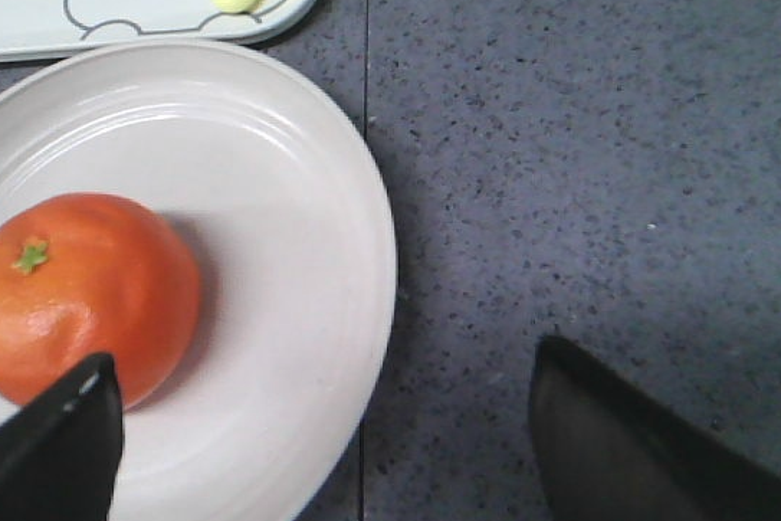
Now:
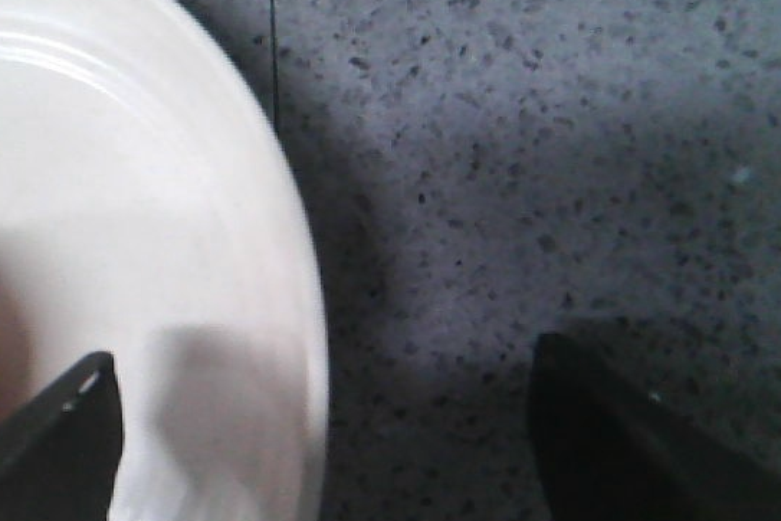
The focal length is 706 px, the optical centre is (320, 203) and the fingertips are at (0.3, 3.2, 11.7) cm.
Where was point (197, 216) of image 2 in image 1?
[319, 210]
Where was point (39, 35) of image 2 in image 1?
[233, 107]
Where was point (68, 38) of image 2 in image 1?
[250, 109]
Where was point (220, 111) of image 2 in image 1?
[343, 148]
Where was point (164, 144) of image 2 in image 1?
[302, 169]
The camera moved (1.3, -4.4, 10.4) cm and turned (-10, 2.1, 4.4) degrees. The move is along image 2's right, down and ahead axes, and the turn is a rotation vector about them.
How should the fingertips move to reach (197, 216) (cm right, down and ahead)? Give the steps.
Same point in image 1: (319, 210)
Lens distortion: small
With the camera's turn undone = (319, 210) rotated by (10, -2.1, -4.4) degrees = (289, 87)
Disparity in y = 87 - 216 = -129 px
Pixels from centre = 87 - 203 = -116 px
Depth = (focal length · move down - pixels from centre · move ahead) / disparity = (706 · (-4.4) - (-116) · 10.4) / (-129) = (-3106.4 - (-1206.4)) / (-129) = -1900 / (-129) = 14.7 cm
Right of the camera = (x - centre x) · depth / focal length = (197 - 320) · 14.7 / 706 = -2.6 cm
Down from the camera = (y - centre y) · depth / focal length = (216 - 203) · 14.7 / 706 = 0.3 cm
Offset = (right, down, depth) - fingertips = (-2.6, 0.3, 14.7) - (0.3, 3.2, 11.7) = (-2.9, -2.9, 3.0) cm
Would the fingertips close on that exact spot? no
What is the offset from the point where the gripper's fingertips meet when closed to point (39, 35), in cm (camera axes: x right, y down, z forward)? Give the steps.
Same point in image 1: (233, 107)
Lens distortion: small
With the camera's turn undone = (233, 107) rotated by (10, -2.1, -4.4) degrees = (190, -15)
Disparity in x = 190 - 39 = 151 px
Pixels from centre = 190 - 320 = -130 px
Depth = (focal length · move right - pixels from centre · move ahead) / disparity = (706 · 1.3 - (-130) · 10.4) / 151 = (917.8 - (-1352)) / 151 = 2269.8 / 151 = 15.0 cm
Right of the camera = (x - centre x) · depth / focal length = (39 - 320) · 15.0 / 706 = -6.0 cm
Down from the camera = (y - centre y) · depth / focal length = (35 - 203) · 15.0 / 706 = -3.6 cm
Offset = (right, down, depth) - fingertips = (-6.0, -3.6, 15.0) - (0.3, 3.2, 11.7) = (-6.3, -6.8, 3.3) cm
Would the fingertips close on that exact spot? no
